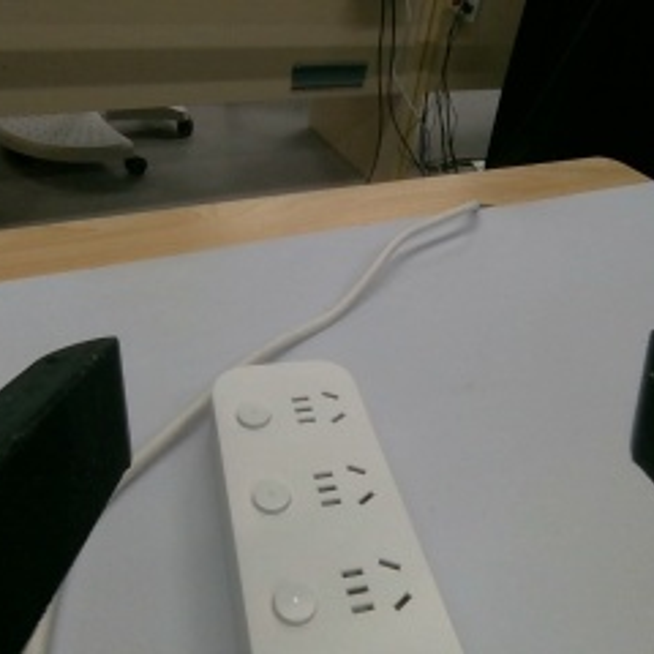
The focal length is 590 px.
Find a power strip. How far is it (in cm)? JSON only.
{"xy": [336, 587], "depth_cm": 20.3}
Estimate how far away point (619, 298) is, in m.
0.418
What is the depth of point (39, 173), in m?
1.687
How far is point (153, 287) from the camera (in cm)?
36.9
